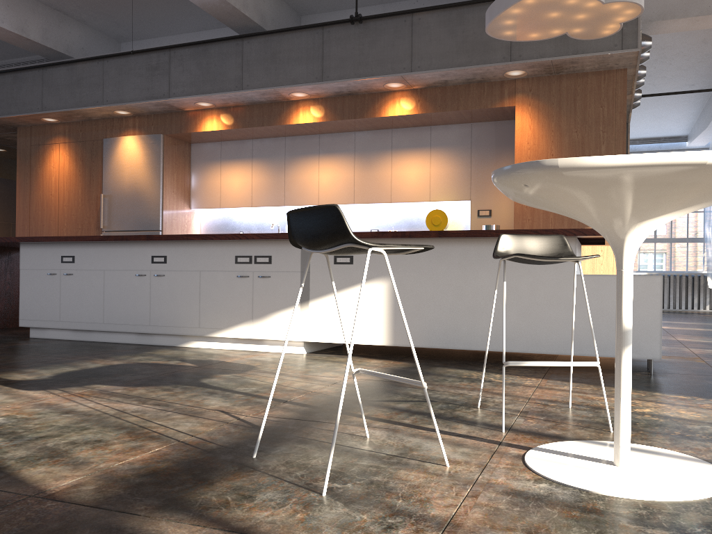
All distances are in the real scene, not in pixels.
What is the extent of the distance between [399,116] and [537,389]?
168 inches

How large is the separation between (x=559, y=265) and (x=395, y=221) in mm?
3672

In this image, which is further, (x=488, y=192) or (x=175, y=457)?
(x=488, y=192)

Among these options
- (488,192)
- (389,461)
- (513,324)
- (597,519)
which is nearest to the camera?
(597,519)

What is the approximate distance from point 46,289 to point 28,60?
218 inches

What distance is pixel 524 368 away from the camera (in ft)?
14.0

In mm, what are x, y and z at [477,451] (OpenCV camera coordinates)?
(337, 605, 2177)

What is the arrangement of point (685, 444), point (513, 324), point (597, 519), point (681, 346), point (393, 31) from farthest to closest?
point (393, 31) > point (681, 346) > point (513, 324) > point (685, 444) > point (597, 519)

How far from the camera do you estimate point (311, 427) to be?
2.50 metres

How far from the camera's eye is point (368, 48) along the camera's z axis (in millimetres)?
6446

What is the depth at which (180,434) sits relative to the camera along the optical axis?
93.0 inches

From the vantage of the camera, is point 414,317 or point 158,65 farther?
point 158,65

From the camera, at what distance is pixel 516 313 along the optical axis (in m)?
4.32

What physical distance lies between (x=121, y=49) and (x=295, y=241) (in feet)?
27.1

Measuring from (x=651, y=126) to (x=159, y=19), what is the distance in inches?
397

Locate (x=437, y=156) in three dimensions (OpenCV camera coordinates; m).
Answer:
(0.64, -1.47, 7.26)

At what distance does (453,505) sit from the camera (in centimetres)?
165

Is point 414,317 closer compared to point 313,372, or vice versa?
point 313,372

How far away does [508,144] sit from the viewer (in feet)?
22.9

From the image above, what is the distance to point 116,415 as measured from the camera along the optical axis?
8.74 feet

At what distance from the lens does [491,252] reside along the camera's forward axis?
4.38 meters

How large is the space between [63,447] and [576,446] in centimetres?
183

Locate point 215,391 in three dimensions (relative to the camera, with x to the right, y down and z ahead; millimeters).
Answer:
(-882, 588, 3252)
